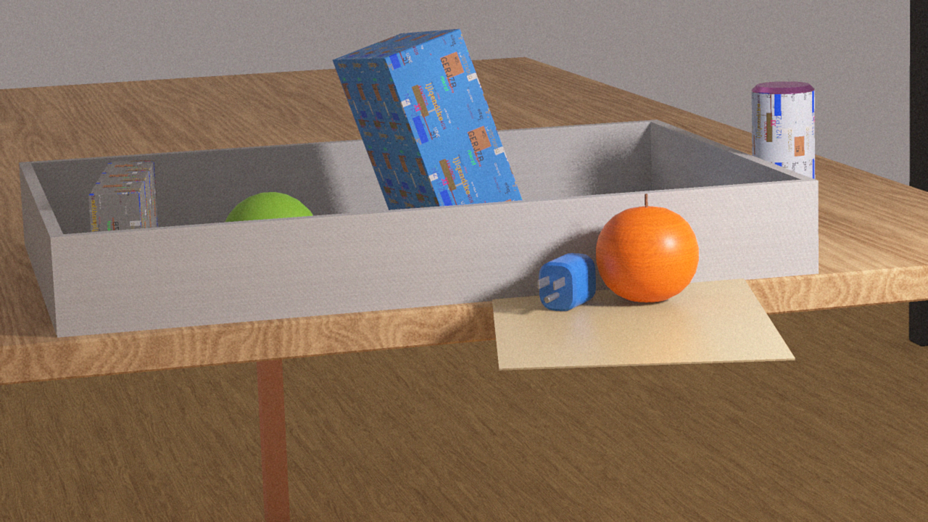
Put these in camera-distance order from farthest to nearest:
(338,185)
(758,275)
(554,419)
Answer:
(554,419) > (338,185) > (758,275)

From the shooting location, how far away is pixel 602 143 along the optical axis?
2215 millimetres

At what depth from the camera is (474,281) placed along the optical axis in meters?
1.799

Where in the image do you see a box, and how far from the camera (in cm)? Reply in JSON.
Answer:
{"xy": [426, 122], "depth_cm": 182.8}

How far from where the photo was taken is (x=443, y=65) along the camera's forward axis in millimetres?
1828

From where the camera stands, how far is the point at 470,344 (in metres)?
5.168

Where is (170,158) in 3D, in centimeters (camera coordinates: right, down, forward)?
(-26.5, -9.3, 211.9)

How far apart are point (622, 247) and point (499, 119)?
110.7 centimetres

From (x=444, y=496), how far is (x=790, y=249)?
2.242 m

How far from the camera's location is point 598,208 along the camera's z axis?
1812mm

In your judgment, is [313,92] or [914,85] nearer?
[313,92]

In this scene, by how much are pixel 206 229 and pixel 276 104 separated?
52.23 inches

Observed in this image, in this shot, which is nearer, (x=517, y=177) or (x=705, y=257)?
(x=705, y=257)

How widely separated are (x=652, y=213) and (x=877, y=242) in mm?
314

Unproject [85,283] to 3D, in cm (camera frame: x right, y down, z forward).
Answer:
(-27.9, 1.6, 172.7)

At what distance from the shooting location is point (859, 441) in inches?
168.98

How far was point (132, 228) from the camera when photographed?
1.823m

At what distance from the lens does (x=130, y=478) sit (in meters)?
4.217
